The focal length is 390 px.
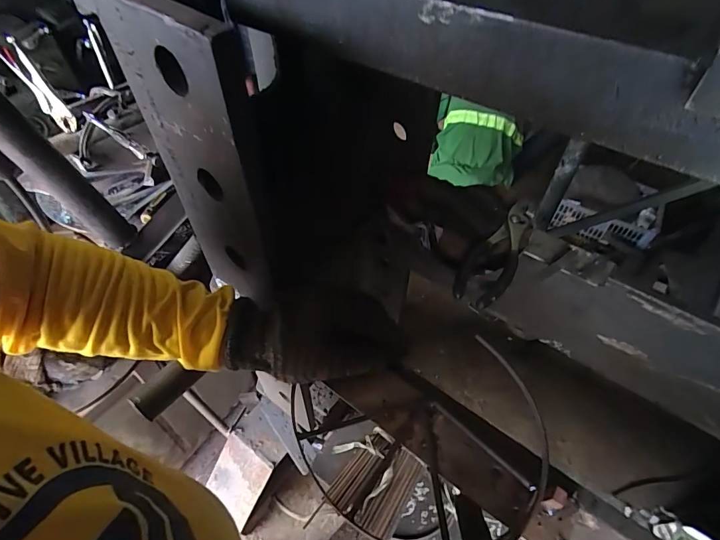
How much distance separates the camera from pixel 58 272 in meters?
0.312

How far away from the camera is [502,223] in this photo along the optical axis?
0.502 meters

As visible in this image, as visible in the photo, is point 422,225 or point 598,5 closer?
point 598,5

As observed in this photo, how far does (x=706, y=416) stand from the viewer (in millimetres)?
499

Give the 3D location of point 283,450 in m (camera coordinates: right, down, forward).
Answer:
(-0.198, 0.469, 1.012)

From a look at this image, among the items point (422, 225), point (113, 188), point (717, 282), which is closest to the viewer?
point (422, 225)

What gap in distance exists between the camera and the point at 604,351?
540 millimetres

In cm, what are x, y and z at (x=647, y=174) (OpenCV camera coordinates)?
(120.6, -40.2, 164.1)

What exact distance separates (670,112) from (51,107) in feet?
3.473

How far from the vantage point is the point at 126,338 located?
1.106 feet

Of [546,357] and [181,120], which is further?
[546,357]

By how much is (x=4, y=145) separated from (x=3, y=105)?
49mm

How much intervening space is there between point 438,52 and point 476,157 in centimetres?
144.6

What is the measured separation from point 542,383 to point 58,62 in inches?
88.11

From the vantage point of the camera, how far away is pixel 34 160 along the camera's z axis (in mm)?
500

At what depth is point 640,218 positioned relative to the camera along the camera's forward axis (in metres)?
1.610

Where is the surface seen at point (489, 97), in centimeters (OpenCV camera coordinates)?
(7.2, -9.6, 21.9)

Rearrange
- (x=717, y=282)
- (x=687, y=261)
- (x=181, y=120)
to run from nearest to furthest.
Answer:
(x=181, y=120) → (x=717, y=282) → (x=687, y=261)

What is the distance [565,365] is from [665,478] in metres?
0.402

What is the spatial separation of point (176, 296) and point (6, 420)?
0.515ft

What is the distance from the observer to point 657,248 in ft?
5.020

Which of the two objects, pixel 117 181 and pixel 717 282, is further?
pixel 717 282

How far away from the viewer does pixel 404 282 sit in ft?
2.506
